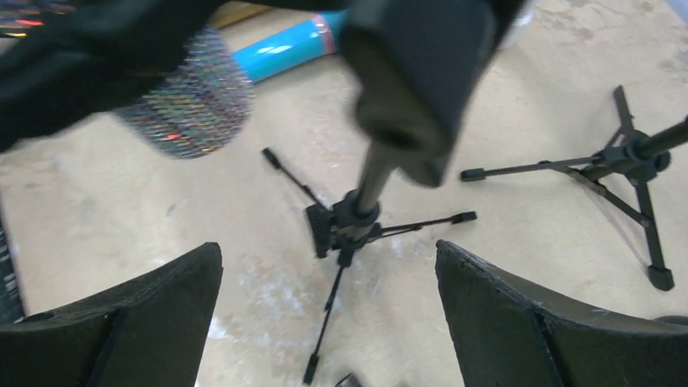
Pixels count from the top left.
measured fingertip distance to the stand seen at (635,159) (cm) = 26.5
the silver sequin microphone seen at (189,117) L/R = left
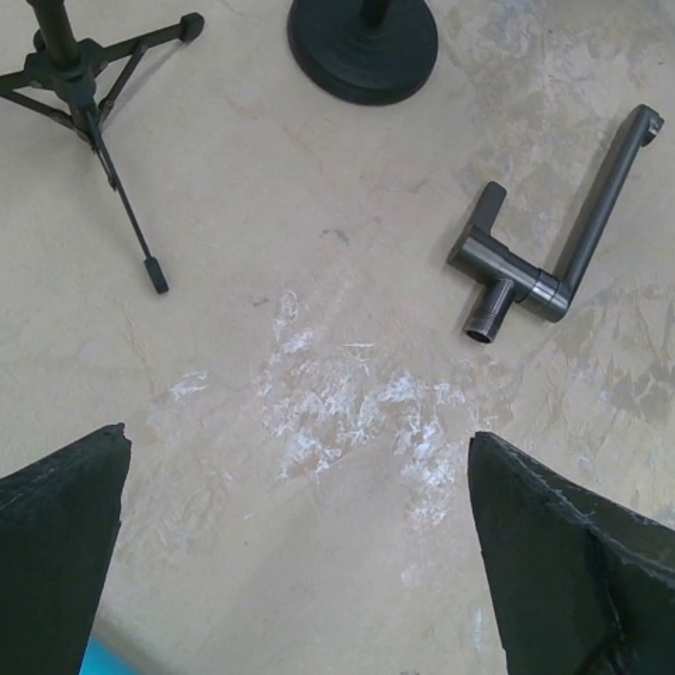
measured fingertip distance to the stand seen at (66,62) (cm) = 26.1
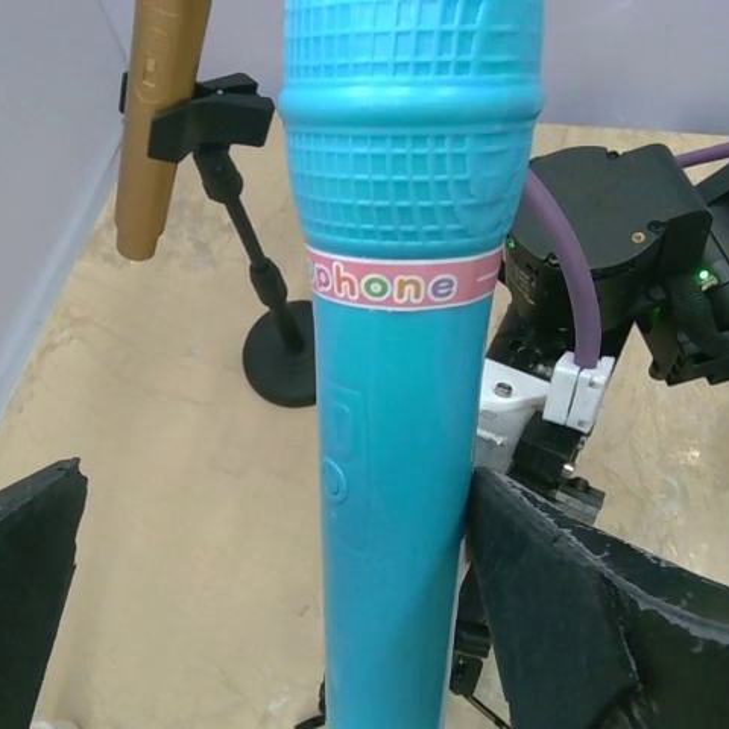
measured fingertip distance to the microphone seen at (410,99) (cm) = 8.6
